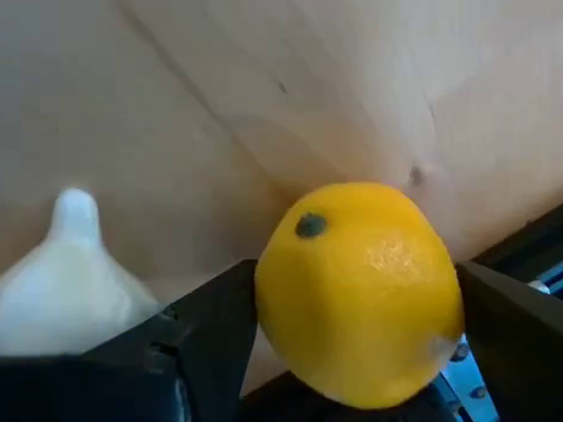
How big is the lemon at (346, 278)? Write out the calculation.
Physical size ≈ 5.2 cm
Opposite edges: (294, 204), (423, 388)
Apparent size = √((423 − 294)² + (388 − 204)²) = 225 px
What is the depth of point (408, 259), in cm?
8.2
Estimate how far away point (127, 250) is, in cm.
9.2
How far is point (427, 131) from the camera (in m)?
0.10
